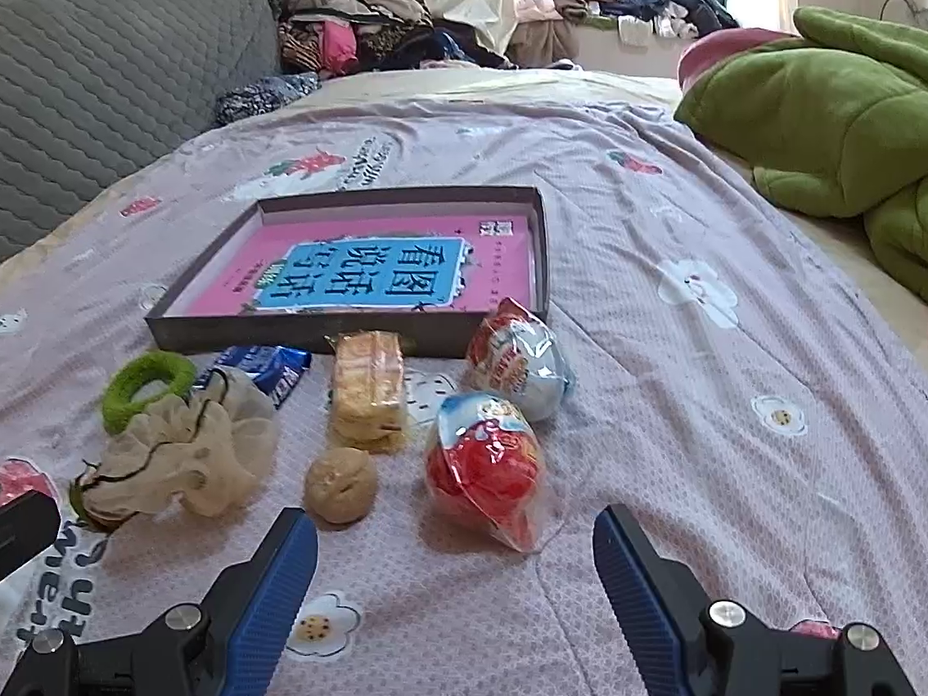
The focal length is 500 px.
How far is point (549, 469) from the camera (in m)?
0.240
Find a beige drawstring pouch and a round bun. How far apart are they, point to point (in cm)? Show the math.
Beige drawstring pouch: pixel (193, 442), depth ≈ 19.3 cm
Round bun: pixel (340, 487), depth ≈ 20.7 cm
Offset across the image ≈ 6.6 cm
Depth offset = 20.7 − 19.3 = 1.4 cm
Total distance = √(offset across the image² + depth offset²) = √(6.6² + 1.4²) = 6.7 cm
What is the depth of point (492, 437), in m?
0.195
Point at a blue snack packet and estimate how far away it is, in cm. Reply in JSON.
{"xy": [266, 369], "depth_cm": 27.9}
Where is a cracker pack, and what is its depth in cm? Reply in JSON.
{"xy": [367, 388], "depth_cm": 25.1}
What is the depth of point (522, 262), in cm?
39.8
